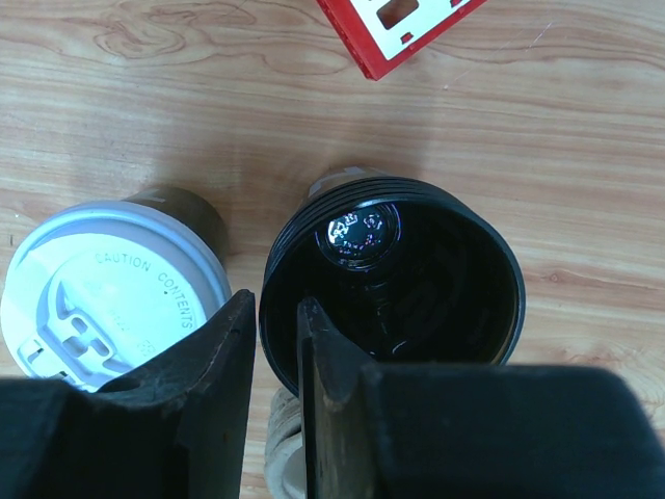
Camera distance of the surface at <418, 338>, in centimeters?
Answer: 19.1 centimeters.
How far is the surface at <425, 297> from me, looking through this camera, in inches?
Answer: 8.0 inches.
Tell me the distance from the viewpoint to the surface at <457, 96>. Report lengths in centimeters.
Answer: 24.0 centimeters.
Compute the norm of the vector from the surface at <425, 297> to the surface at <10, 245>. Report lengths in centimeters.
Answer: 24.2 centimeters.
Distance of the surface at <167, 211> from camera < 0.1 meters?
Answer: No.
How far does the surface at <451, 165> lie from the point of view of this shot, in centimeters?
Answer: 25.4 centimeters.
